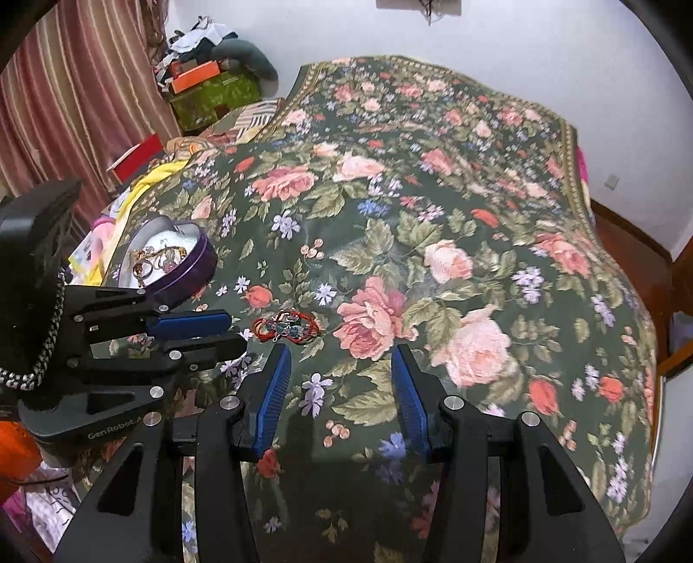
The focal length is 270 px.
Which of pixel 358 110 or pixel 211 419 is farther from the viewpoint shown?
pixel 358 110

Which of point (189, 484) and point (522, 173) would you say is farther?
point (522, 173)

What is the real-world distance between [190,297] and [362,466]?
0.190m

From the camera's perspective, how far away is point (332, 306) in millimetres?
186

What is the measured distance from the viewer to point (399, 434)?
0.362 ft

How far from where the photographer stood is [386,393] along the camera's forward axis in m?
0.133

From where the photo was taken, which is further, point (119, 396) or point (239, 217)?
point (239, 217)

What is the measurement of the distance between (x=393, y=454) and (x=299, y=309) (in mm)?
120

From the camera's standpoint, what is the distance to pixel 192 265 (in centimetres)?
19.8

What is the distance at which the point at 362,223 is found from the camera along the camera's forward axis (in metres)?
0.203

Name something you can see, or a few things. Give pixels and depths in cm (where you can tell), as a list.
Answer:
- heart-shaped tin [195,266]: 20.1 cm
- red bracelet [288,326]
- bedspread [477,173]: 35.5 cm

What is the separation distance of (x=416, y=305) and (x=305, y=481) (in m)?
0.125

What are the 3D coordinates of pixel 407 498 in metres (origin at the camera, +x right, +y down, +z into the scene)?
(0.029, 0.087, 0.082)

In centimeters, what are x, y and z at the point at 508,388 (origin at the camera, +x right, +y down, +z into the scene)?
(8.3, 5.0, 10.4)

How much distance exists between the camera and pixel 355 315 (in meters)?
0.180

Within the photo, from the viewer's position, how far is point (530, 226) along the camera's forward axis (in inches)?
7.88

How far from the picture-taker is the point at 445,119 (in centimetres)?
45.3

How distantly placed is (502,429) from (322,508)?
0.086 meters
